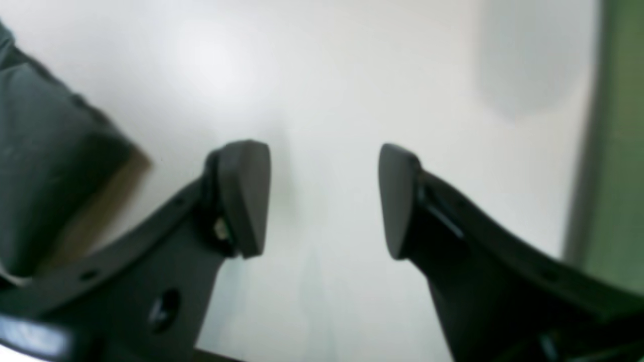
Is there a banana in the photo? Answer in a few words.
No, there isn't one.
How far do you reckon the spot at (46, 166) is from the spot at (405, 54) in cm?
30.9
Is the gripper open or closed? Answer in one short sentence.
The gripper is open.
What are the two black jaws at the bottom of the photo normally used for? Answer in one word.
Gripping
